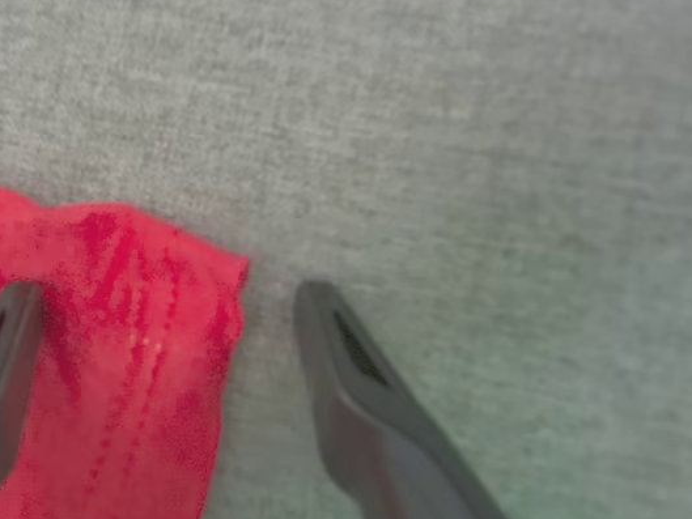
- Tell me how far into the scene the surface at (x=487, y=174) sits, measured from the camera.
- Around 0.103 meters.
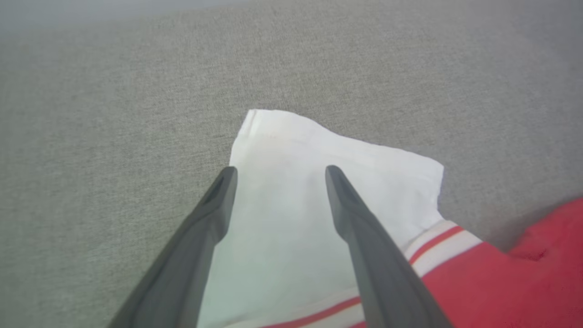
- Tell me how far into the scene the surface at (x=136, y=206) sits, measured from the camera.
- Around 0.128 meters.
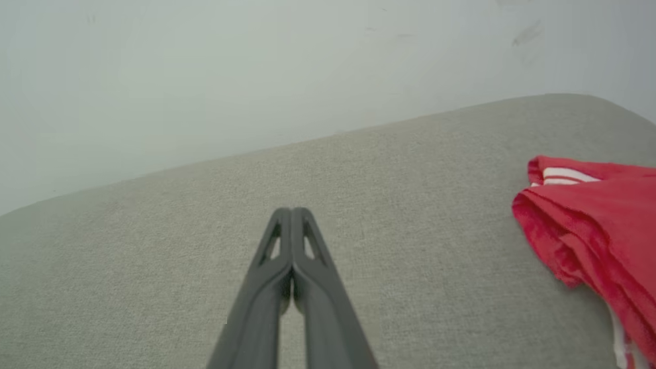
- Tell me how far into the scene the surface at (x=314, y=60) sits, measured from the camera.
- Around 0.619 meters.
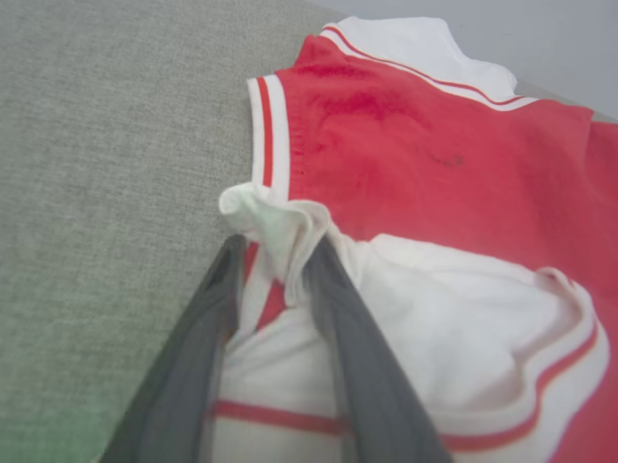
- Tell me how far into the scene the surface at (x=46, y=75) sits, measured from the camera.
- Around 0.115 meters.
